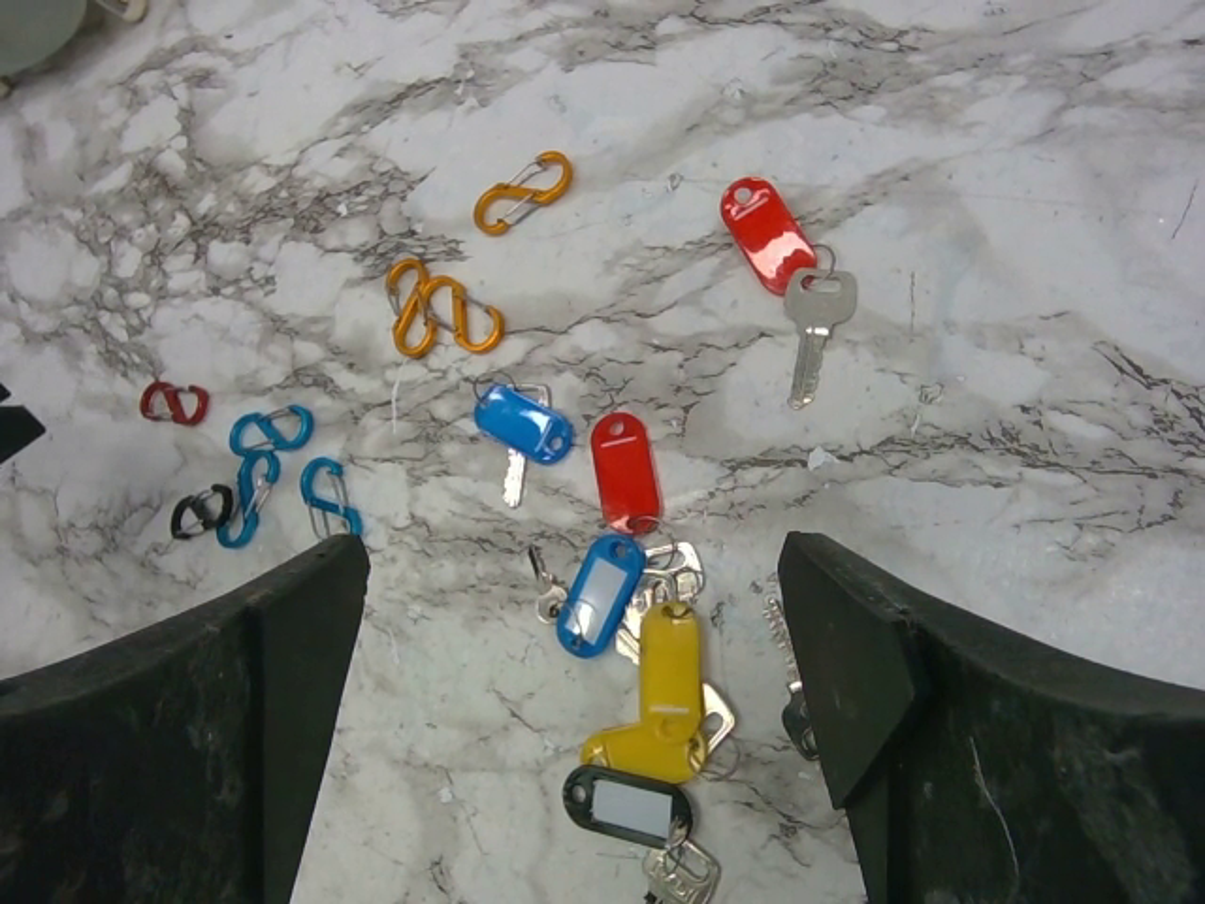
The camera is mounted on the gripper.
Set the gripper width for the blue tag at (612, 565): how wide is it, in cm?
About 2.0 cm across.
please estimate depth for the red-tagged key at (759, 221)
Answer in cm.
Roughly 27.8 cm.
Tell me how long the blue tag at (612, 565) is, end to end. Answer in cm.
close to 4.8 cm
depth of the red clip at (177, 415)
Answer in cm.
Estimated at 40.2 cm.
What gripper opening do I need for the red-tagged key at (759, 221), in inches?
Looks like 0.9 in.
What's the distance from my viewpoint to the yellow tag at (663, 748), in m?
It's 0.256 m away.
